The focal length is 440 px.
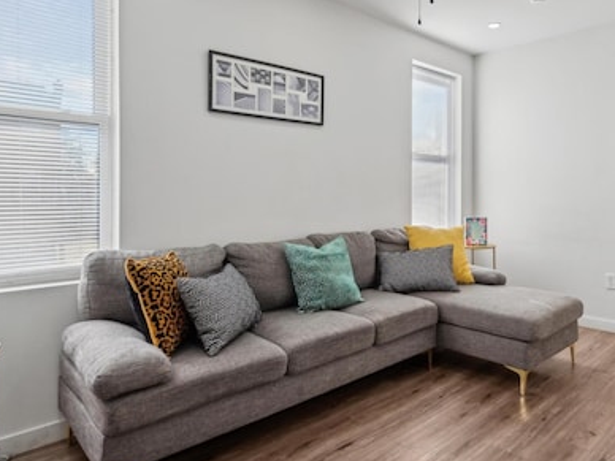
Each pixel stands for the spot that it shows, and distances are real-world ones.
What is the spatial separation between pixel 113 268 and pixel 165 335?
0.46 m

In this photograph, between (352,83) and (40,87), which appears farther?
(352,83)

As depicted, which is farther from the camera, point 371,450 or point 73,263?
point 73,263

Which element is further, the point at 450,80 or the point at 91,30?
the point at 450,80

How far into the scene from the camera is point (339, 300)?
2.88 meters

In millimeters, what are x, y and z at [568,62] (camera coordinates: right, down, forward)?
(2480, -1600, 3744)

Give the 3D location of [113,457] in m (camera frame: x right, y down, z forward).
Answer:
(-0.70, 0.85, 1.89)

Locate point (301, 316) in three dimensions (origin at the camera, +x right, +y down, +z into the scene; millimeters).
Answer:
(-7, 511, 2754)

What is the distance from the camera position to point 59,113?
2511mm

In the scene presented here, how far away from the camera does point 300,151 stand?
132 inches

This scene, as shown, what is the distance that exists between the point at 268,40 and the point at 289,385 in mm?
2278

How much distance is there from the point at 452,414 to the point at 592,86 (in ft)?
10.3

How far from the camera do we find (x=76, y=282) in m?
2.57

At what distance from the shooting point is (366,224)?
3809 millimetres

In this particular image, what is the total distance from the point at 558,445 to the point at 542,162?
2846mm

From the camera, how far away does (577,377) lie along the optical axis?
109 inches

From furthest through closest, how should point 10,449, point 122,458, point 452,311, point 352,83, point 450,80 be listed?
point 450,80 > point 352,83 > point 452,311 > point 10,449 > point 122,458

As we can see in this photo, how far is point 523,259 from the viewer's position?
167 inches

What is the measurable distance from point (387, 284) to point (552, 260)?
1.93 m

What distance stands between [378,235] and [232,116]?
1453 mm

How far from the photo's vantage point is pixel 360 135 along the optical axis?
12.2ft

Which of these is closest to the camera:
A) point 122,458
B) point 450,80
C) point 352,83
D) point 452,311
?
point 122,458

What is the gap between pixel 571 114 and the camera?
12.3 ft
